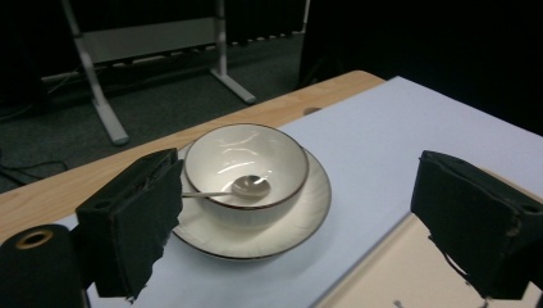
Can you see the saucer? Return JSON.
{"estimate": true}
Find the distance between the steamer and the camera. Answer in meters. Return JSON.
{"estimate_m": null}
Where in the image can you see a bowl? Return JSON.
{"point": [247, 168]}
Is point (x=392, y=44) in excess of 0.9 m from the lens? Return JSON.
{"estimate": true}
